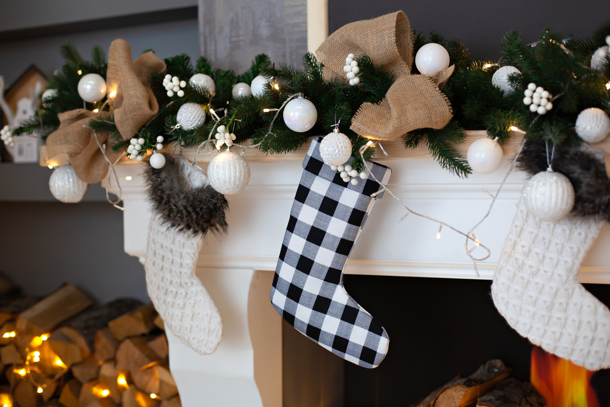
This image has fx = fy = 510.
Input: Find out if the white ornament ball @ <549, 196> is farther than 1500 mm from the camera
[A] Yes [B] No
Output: [B] No
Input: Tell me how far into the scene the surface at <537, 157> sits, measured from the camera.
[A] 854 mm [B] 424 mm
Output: [A] 854 mm
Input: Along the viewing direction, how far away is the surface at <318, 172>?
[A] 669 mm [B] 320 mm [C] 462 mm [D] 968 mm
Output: [D] 968 mm
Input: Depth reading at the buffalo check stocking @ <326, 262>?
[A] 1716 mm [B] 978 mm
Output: [B] 978 mm
